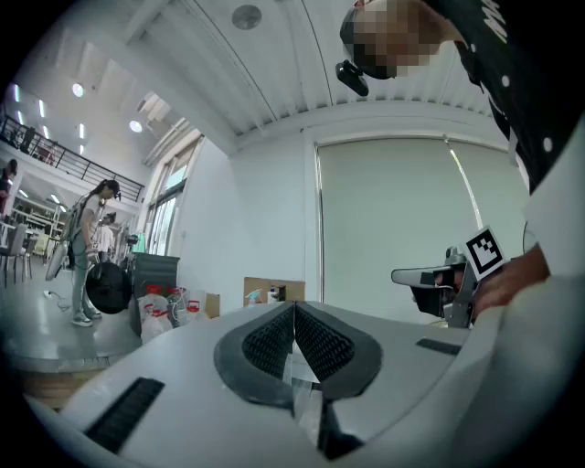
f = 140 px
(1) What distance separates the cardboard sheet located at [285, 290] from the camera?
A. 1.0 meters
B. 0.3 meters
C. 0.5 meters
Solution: A
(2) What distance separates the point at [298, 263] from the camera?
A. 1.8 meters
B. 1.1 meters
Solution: B
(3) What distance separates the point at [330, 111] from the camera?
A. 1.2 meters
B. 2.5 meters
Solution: A
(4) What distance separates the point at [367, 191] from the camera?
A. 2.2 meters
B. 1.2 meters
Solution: B
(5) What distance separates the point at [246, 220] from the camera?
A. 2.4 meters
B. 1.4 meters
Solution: B
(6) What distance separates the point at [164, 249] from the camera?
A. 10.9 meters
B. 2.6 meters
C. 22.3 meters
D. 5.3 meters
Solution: B
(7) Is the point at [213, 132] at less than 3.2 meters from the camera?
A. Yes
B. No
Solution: A
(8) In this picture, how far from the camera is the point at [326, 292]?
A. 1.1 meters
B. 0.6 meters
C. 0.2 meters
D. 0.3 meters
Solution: A
